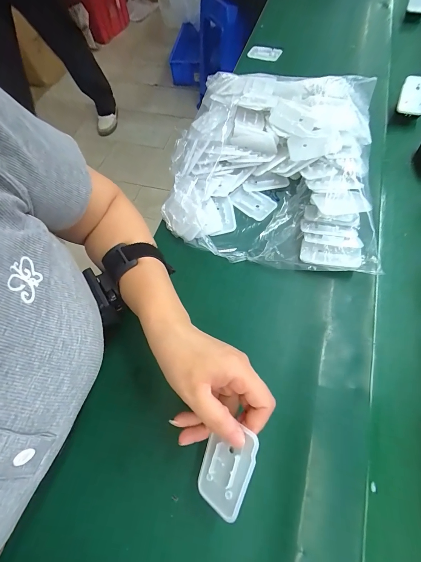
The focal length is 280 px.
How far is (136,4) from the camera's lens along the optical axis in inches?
69.70

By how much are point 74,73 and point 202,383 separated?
1.514 metres

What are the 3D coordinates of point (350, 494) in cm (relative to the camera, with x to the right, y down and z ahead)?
(12.9, 19.6, 25.4)

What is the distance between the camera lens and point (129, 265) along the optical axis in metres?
0.279

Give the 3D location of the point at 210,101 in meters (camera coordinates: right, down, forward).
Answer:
(0.000, -0.294, 0.452)

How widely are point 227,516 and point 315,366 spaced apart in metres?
0.159

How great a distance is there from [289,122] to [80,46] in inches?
48.80

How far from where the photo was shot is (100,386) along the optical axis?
33.9cm

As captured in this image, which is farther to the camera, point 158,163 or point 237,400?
point 158,163

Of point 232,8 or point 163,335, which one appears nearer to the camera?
point 163,335

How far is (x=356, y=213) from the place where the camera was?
0.337 meters

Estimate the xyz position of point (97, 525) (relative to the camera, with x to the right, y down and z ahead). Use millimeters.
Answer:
(-113, 243, 275)

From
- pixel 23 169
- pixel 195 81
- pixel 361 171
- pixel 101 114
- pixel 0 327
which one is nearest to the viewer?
pixel 0 327

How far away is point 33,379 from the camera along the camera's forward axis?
0.175 m

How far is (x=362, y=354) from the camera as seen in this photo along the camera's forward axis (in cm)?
29.5

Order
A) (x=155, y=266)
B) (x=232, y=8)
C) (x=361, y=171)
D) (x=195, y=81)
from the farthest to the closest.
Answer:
(x=195, y=81) → (x=232, y=8) → (x=361, y=171) → (x=155, y=266)

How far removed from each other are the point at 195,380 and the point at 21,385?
0.376 feet

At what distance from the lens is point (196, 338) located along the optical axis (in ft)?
0.770

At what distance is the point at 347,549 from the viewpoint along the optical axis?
236 mm

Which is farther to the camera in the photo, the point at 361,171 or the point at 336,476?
the point at 361,171

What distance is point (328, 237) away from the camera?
13.32 inches

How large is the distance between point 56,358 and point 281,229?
0.294m

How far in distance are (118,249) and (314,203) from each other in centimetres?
24.8
